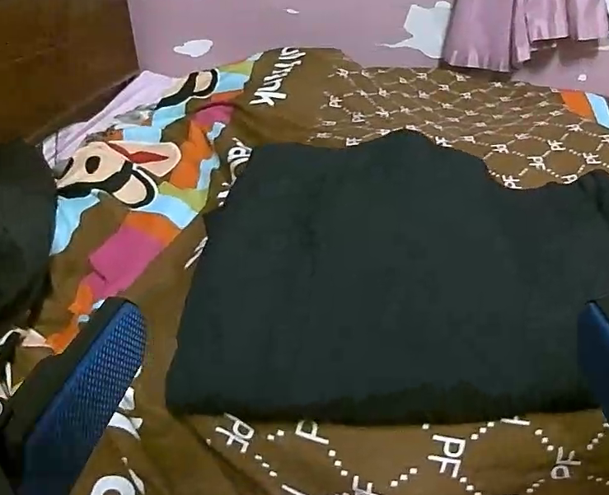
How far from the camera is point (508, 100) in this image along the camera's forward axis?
1.121 meters

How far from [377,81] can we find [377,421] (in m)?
0.966

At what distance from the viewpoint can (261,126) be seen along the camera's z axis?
0.986 meters

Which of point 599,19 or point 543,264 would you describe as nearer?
point 543,264

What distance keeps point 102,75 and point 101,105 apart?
8.5cm

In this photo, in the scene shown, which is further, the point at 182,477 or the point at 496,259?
the point at 496,259

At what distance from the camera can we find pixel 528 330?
0.345m

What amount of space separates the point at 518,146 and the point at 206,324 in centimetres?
68.6

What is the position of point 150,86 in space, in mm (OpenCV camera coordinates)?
(-459, -454, 1377)

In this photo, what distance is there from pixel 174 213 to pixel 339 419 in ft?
1.567

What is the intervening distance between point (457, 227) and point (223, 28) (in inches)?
49.28

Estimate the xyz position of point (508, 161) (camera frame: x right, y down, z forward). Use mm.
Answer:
(345, -138, 799)

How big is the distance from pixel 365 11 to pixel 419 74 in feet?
0.878

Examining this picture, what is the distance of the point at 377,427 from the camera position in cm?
38.1

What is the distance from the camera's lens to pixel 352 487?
351 millimetres

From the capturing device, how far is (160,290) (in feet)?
1.838

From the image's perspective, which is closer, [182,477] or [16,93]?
[182,477]

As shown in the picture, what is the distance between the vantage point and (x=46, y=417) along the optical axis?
76mm

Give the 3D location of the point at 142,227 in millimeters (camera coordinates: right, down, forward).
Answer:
(-232, -22, 700)

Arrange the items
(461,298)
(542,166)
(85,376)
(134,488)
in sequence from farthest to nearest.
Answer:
(542,166)
(461,298)
(134,488)
(85,376)

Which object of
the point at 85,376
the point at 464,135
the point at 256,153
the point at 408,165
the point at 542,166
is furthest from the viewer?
the point at 464,135

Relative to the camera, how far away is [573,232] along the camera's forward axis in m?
0.432

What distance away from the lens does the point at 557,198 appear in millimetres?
516
